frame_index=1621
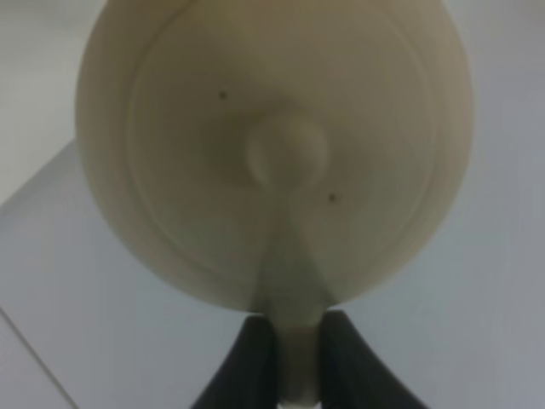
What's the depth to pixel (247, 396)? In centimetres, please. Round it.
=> 8 cm
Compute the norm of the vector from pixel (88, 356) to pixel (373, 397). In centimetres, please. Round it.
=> 29 cm
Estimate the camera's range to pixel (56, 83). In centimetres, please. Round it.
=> 23 cm
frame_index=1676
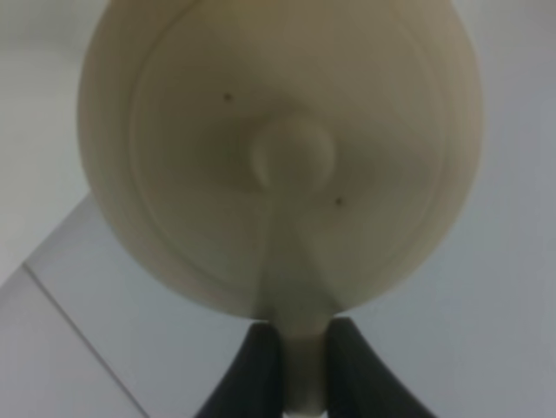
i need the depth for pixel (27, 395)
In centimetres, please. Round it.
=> 41 cm
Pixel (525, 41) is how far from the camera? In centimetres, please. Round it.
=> 30 cm
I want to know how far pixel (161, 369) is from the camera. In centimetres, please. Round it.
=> 39 cm
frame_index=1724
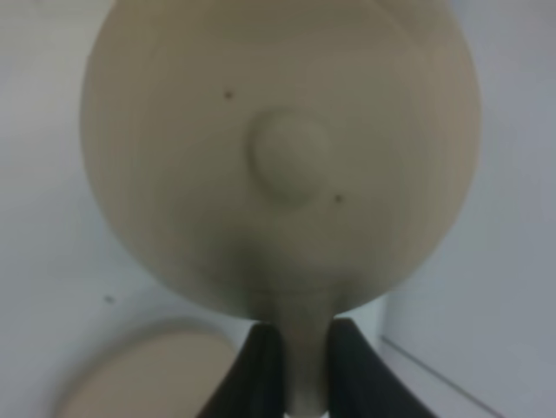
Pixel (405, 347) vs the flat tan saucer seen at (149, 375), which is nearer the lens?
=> the flat tan saucer seen at (149, 375)
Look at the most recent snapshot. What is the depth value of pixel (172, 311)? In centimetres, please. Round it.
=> 26 cm
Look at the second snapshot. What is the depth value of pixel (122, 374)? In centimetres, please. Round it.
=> 39 cm
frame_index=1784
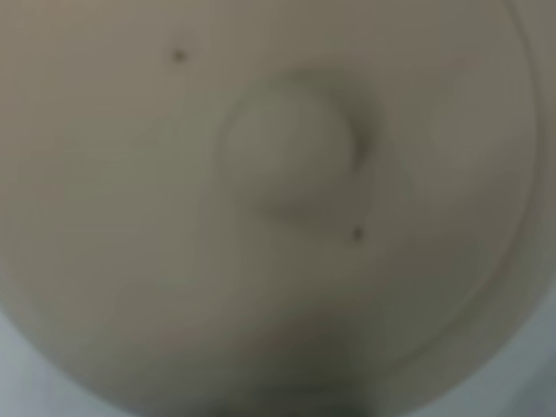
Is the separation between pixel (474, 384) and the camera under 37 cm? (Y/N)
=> Y
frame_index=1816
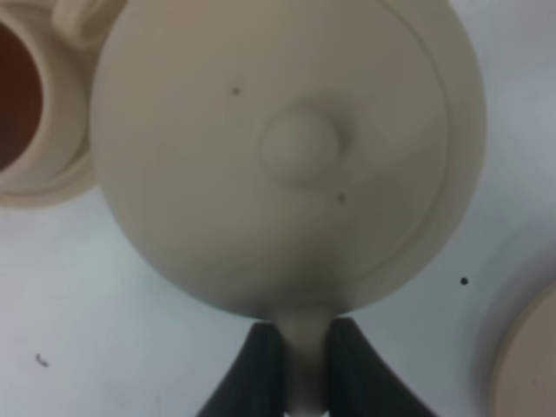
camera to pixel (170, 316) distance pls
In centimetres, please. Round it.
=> 20 cm
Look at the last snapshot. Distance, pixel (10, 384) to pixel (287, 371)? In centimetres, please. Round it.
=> 13 cm
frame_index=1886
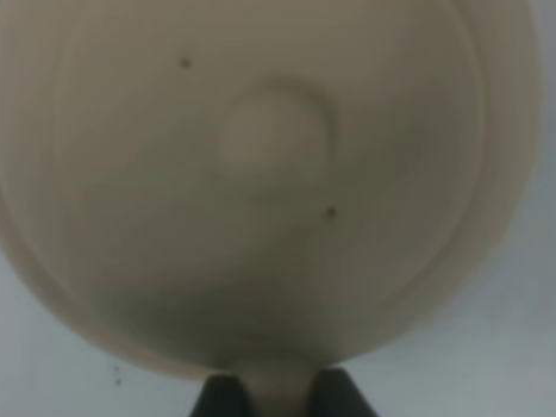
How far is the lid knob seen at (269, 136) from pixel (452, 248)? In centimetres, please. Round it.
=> 5 cm
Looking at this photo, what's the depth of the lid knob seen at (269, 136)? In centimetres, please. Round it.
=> 15 cm
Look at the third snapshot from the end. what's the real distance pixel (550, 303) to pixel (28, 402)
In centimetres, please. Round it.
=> 13 cm
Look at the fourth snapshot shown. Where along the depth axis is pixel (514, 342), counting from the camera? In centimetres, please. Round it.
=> 22 cm
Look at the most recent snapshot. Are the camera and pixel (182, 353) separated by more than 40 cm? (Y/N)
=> N
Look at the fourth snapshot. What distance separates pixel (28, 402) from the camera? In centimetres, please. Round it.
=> 20 cm
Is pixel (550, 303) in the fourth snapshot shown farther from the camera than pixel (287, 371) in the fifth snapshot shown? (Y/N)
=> Y
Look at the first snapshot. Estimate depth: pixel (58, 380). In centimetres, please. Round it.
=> 34 cm
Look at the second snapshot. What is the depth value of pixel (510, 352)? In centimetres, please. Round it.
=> 34 cm
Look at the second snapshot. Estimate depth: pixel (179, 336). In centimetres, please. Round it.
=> 39 cm
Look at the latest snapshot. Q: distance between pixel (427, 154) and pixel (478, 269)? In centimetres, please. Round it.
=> 3 cm
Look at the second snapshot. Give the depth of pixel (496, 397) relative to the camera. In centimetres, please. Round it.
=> 35 cm
